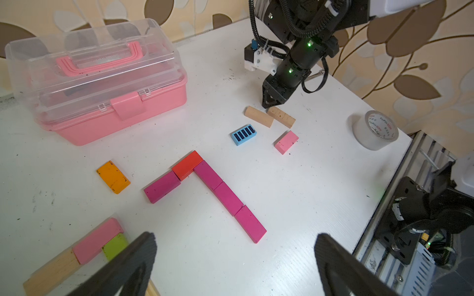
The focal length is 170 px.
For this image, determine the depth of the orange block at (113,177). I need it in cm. 30.4 centimetres
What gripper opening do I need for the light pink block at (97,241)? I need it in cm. 3.0 centimetres
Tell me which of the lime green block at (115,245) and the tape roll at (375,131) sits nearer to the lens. the lime green block
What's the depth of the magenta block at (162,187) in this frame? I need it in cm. 30.9 centimetres
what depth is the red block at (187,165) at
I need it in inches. 13.2 inches
